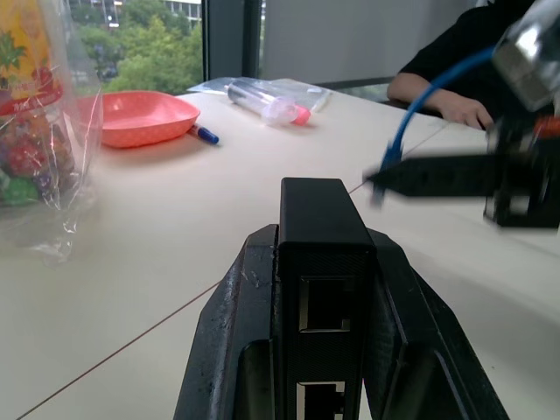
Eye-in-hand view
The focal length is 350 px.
Measured from the camera, the spot at pixel [294, 365] is 0.073 m away.
Looking through the camera, the spot at pixel [272, 99] is about 0.548 m away.
The spot at pixel [342, 257] appears at a camera distance of 0.068 m.
Between the spot at pixel [302, 325] and the spot at pixel [430, 158], the one that lies farther from the camera is the spot at pixel [430, 158].
